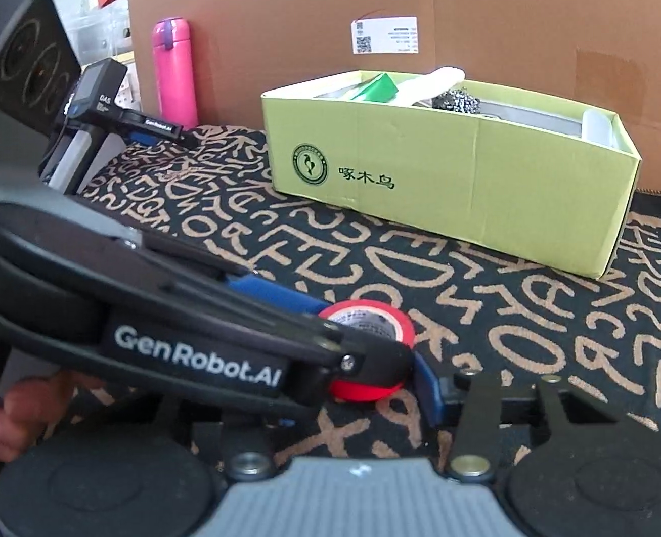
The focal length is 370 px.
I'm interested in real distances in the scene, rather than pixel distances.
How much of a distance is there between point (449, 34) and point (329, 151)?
185 mm

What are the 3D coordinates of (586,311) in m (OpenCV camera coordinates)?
(0.147, 0.026, 0.180)

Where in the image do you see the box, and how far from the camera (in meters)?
[450,178], 0.226 meters

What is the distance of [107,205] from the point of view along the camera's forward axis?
1.146 ft

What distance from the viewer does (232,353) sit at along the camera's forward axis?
7.2cm

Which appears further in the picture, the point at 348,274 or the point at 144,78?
the point at 144,78

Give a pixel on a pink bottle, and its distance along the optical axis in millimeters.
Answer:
(173, 72), 507 millimeters

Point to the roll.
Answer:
[373,322]

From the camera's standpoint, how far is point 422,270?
226mm

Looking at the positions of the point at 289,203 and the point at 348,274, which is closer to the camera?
the point at 348,274

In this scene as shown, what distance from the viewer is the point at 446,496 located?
1.84 inches

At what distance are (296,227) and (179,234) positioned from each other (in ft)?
0.318

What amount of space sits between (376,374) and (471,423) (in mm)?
55

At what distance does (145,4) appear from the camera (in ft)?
1.751

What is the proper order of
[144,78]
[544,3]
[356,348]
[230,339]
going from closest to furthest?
1. [230,339]
2. [356,348]
3. [544,3]
4. [144,78]

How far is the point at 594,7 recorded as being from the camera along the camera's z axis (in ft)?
0.671

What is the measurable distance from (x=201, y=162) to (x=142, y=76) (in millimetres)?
436

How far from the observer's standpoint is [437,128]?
8.35 inches

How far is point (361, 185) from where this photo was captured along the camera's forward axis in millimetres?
271

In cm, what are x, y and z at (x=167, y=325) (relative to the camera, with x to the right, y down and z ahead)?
(-3.1, 1.1, 6.5)
